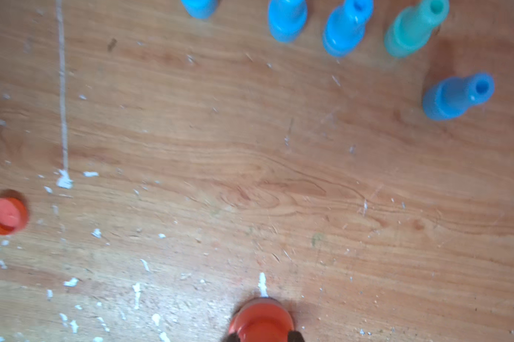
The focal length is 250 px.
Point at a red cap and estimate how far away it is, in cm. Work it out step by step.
Position in the image: (4, 212)
Edge pixels: (6, 198), (6, 234)
Span in the image = 234 − 198 = 36 px
Actual span ≈ 2.6 cm
Depth = focal length × actual span ÷ span in the image = 250 × 2.6 ÷ 36 = 18.1 cm
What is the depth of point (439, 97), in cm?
17.6
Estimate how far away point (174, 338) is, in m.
0.21
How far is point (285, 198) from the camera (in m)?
0.20
